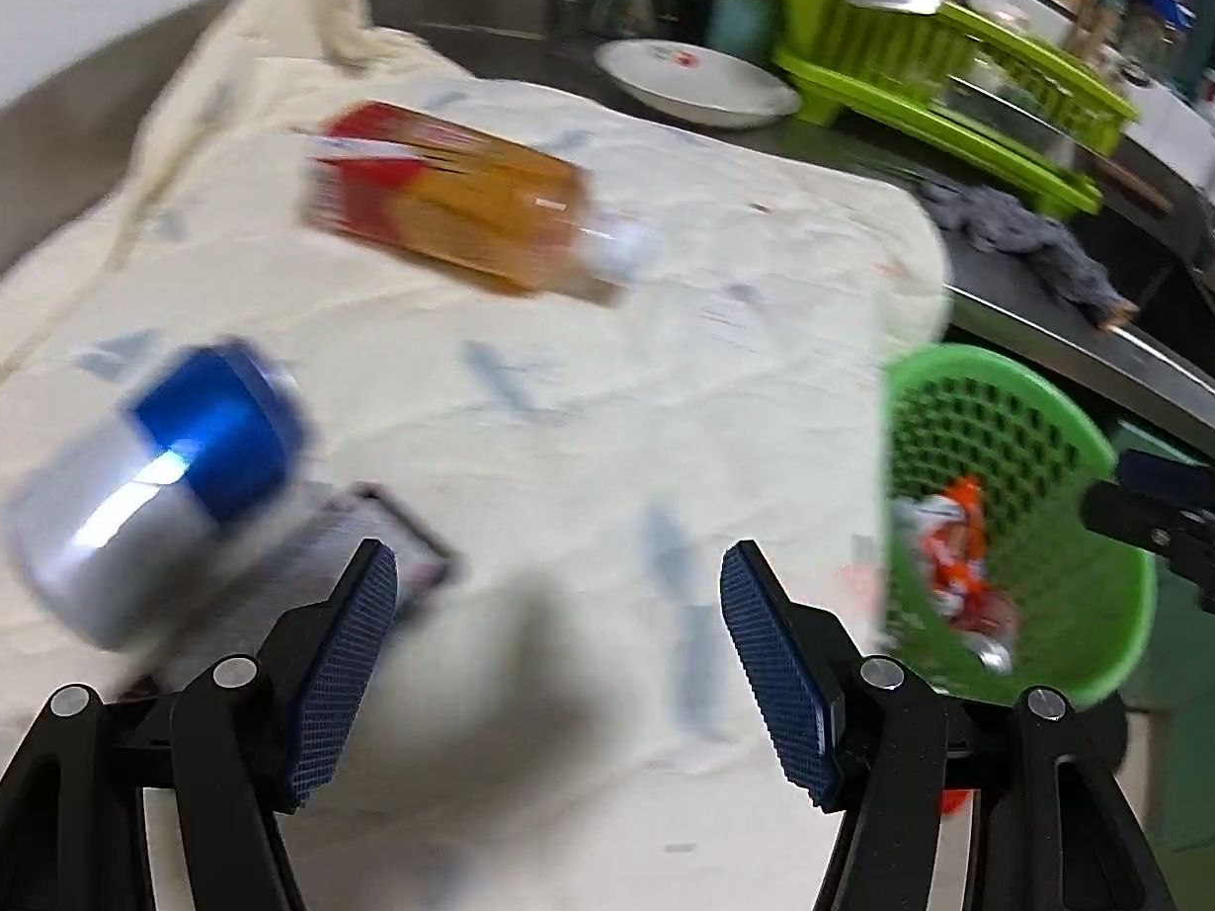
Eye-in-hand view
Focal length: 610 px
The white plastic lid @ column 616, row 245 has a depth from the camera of 26.4 centimetres.
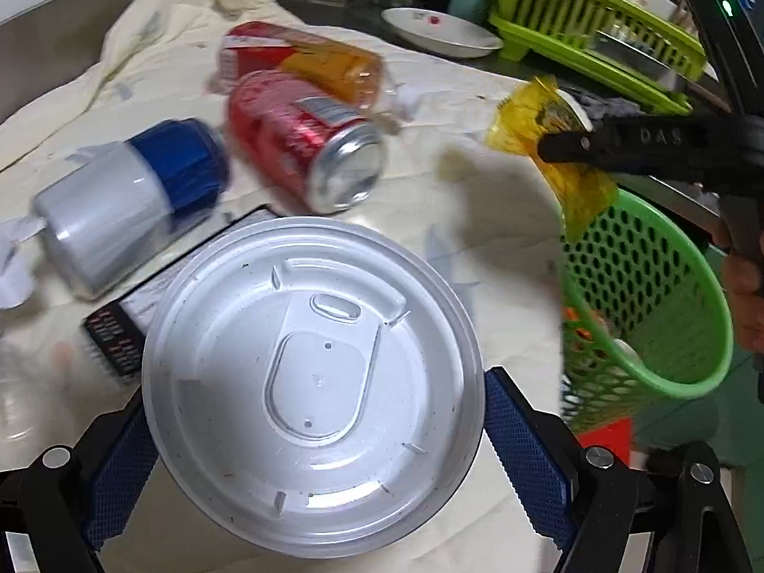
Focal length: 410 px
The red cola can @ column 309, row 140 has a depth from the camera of 22.4 centimetres.
